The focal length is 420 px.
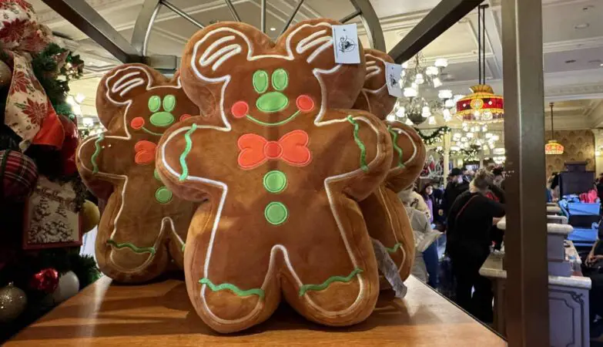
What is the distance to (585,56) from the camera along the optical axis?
5090mm

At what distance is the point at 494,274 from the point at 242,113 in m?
2.06

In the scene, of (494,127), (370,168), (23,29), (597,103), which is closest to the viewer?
(370,168)

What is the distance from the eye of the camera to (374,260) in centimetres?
56

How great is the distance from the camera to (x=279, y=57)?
24.0 inches

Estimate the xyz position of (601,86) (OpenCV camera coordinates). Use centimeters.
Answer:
(432, -125, 608)

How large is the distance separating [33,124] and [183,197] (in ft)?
1.35

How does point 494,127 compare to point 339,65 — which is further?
point 494,127

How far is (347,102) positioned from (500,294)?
1886mm

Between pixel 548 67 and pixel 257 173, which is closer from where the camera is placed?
pixel 257 173

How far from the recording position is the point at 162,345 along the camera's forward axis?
500 mm

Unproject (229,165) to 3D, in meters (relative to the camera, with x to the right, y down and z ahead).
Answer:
(-0.10, -0.01, 0.56)

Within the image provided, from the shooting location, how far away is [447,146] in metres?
9.78

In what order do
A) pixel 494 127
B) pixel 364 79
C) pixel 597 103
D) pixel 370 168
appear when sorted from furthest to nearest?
pixel 494 127, pixel 597 103, pixel 364 79, pixel 370 168

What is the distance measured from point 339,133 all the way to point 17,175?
552mm

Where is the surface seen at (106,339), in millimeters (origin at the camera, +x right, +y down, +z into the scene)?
(-240, 204, 519)

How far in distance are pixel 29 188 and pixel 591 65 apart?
6.55 meters

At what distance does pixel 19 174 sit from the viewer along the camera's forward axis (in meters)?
0.71

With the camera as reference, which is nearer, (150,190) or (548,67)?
(150,190)

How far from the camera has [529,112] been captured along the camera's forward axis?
0.41 meters

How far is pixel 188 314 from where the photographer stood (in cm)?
60

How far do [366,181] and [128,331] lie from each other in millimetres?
366

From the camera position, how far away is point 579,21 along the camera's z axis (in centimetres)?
398
